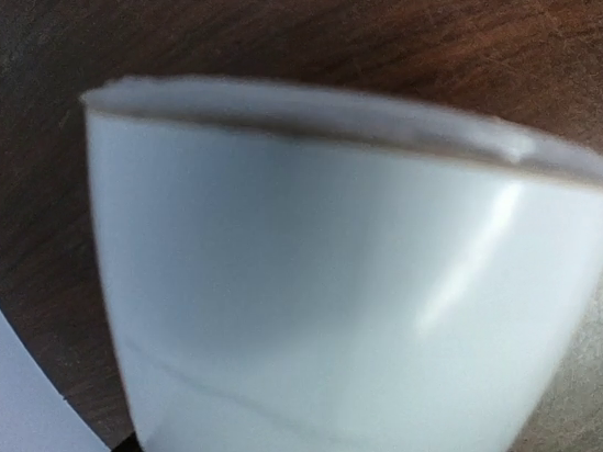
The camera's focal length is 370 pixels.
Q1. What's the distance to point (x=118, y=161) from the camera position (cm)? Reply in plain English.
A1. Maybe 8.9 cm.

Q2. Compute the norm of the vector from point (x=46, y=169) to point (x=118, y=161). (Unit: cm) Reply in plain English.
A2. About 3.4 cm.

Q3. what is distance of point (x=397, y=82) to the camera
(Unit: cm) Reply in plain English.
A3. Point (x=397, y=82) sits about 7.4 cm away.

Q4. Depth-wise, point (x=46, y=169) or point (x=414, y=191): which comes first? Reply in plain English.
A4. Going with point (x=414, y=191).

